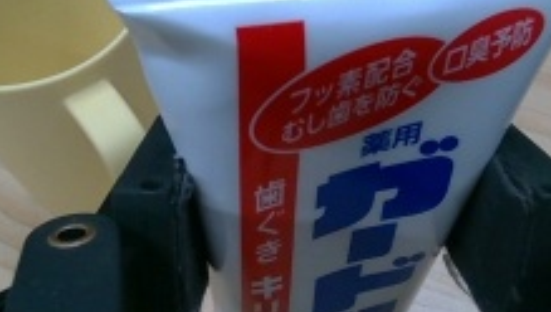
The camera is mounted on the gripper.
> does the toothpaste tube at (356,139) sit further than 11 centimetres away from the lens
No.
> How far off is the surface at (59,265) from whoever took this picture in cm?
6.5 centimetres.
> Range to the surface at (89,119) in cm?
18.2 centimetres.
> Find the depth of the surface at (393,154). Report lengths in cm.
7.3 centimetres.
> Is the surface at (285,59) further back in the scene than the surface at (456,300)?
No.
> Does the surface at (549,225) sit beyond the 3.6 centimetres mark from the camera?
Yes.
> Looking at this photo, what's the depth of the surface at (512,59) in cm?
6.6 centimetres.
